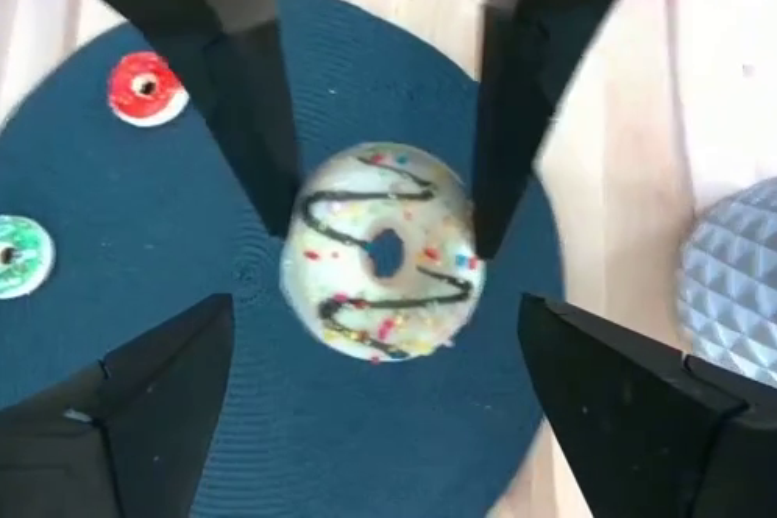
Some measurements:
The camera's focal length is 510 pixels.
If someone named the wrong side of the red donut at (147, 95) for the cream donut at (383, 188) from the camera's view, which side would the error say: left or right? left
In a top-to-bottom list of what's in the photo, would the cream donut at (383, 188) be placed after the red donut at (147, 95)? yes
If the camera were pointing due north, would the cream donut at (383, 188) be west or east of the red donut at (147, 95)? east
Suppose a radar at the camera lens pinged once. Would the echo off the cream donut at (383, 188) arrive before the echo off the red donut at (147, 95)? yes
